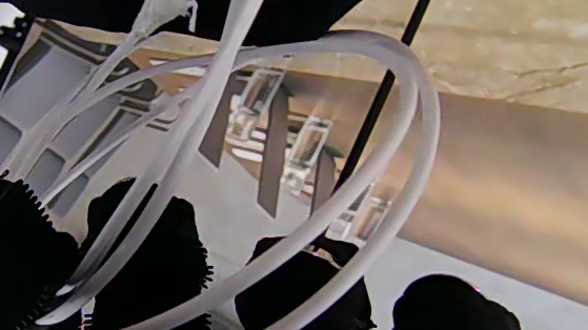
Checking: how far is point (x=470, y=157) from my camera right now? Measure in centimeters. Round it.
Roughly 55 cm from the viewpoint.
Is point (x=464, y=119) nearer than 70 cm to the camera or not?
Yes.
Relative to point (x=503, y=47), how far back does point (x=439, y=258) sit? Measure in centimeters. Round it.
By about 9 cm.
